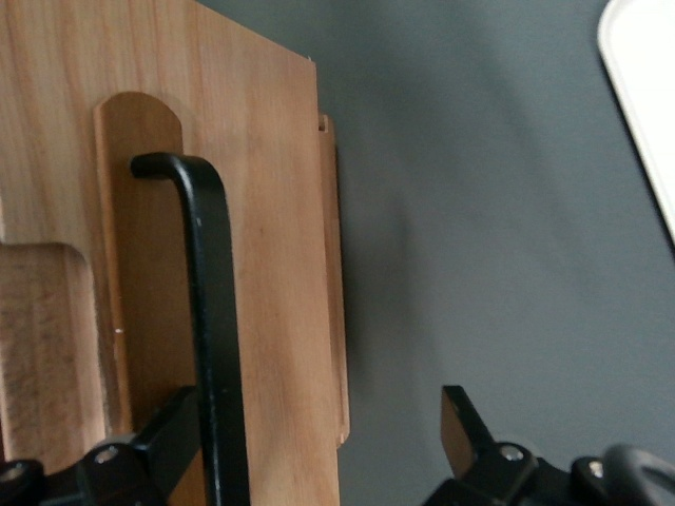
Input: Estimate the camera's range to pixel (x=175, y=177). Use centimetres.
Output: Around 11.8 centimetres
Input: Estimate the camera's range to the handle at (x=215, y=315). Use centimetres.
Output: Around 11.6 centimetres
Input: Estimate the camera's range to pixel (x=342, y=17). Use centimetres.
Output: Around 39.3 centimetres
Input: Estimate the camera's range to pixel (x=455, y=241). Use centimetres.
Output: Around 35.3 centimetres
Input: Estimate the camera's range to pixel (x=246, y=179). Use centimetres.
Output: Around 18.3 centimetres
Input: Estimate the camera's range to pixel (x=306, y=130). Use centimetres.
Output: Around 22.2 centimetres
